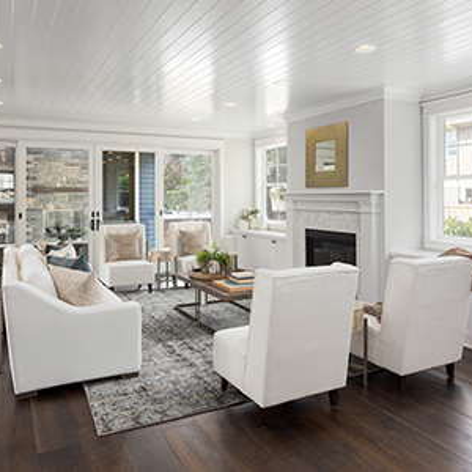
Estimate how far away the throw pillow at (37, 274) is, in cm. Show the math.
Edge pixels: (29, 244), (50, 295)
Real size ≈ 39.5 cm
Apparent size = √((50 - 29)² + (295 - 244)²) = 55 px
Focal length ≈ 450 px
Depth = focal length · real size / apparent size = 450 · 39.5 / 55 = 323.2 cm
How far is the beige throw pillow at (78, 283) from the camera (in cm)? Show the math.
Edge pixels: (49, 265), (101, 301)
Real size ≈ 45.5 cm
Apparent size = √((101 - 49)² + (301 - 265)²) = 63 px
Depth = focal length · real size / apparent size = 450 · 45.5 / 63 = 325.0 cm
